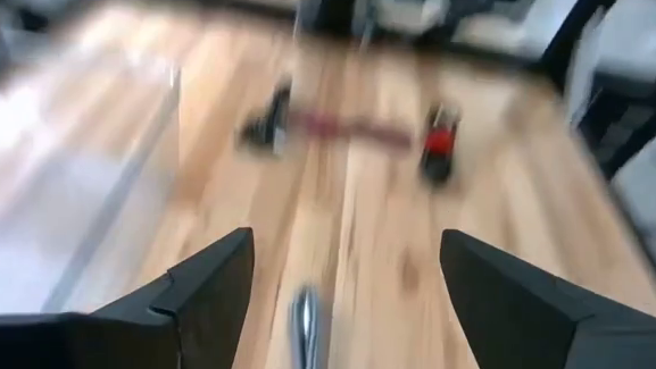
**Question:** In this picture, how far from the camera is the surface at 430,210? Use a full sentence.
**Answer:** The range from the camera to the surface at 430,210 is 378 mm.

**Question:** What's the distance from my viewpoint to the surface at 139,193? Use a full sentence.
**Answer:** Seen from the camera, the surface at 139,193 lies at a depth of 335 mm.

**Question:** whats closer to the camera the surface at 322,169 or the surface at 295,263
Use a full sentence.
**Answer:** Depth-wise, of the surface at 322,169 and the surface at 295,263, the nearer is the surface at 295,263.

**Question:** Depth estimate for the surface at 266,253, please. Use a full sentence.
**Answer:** From the look of it, the surface at 266,253 is 317 mm from the camera.

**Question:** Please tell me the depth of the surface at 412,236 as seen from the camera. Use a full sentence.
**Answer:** From the look of it, the surface at 412,236 is 353 mm from the camera.

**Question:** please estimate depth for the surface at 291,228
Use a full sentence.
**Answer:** From the lens, the surface at 291,228 is about 336 mm away.

